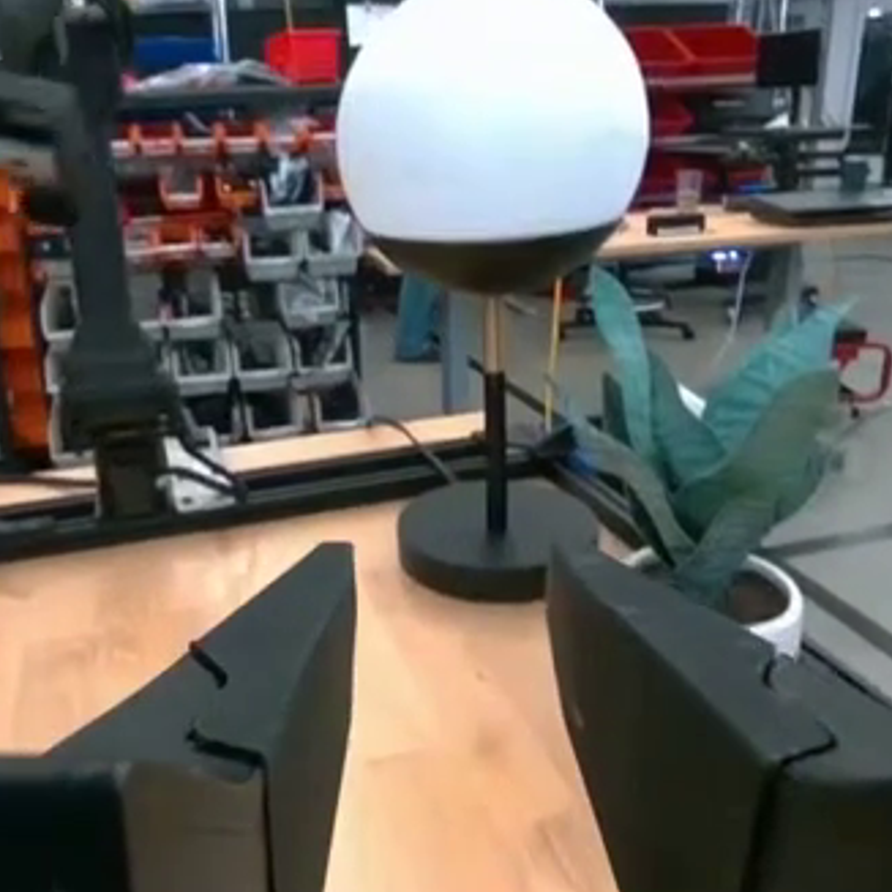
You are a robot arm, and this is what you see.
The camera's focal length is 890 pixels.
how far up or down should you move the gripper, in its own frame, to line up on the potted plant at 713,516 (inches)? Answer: The gripper should go 5.5 inches down.
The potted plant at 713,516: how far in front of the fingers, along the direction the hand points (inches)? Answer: 11.7 inches more.
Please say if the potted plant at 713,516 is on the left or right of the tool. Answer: Hmm, right.
